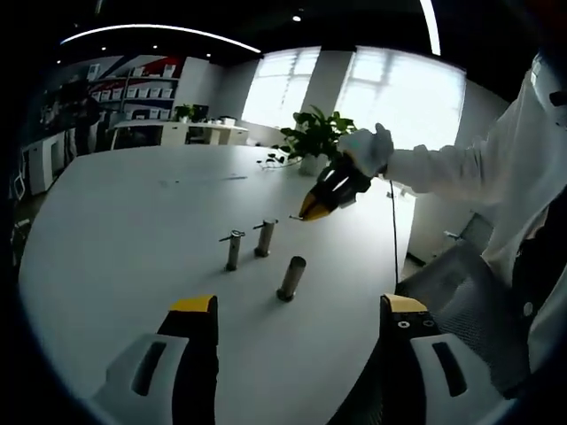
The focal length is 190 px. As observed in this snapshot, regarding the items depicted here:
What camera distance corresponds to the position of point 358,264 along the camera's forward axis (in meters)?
0.367

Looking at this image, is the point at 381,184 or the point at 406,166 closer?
the point at 406,166

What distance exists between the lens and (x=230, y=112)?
13.444ft

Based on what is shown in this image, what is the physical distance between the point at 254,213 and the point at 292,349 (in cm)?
31.3

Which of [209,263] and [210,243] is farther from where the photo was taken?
[210,243]

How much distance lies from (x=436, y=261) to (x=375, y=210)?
0.490 metres

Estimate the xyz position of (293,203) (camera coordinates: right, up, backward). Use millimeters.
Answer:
(-6, 39, -552)

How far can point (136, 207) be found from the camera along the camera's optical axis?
0.970ft

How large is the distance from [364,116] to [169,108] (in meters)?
4.677

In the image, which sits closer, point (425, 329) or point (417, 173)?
point (425, 329)

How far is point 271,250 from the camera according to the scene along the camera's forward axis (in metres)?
0.331

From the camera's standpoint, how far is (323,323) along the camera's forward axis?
22.0cm

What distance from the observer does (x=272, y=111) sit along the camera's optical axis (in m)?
3.322

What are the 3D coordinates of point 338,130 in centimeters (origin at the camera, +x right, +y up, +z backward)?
(21.9, 43.5, -86.7)

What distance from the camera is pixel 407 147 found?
1994 mm

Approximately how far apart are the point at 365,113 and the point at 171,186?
262.5 centimetres

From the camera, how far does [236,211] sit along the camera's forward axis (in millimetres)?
414

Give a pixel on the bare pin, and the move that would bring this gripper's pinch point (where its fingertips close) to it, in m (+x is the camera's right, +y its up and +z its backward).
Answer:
(291,279), offset (-0.008, -0.019, -0.108)
